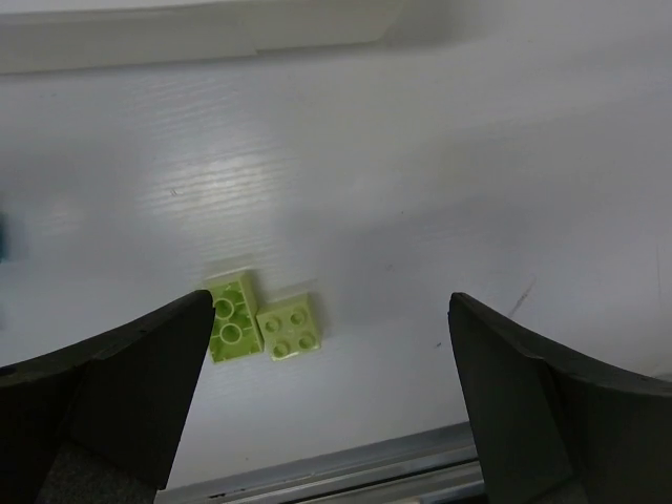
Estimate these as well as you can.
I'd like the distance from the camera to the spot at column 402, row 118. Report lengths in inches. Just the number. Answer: 9.6
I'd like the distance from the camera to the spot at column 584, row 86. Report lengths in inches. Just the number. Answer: 9.6
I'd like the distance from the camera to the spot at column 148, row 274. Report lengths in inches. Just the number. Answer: 10.0
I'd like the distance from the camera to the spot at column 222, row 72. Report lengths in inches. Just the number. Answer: 9.3
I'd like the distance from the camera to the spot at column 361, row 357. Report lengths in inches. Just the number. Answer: 10.6
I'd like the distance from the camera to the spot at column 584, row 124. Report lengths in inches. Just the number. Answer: 9.8
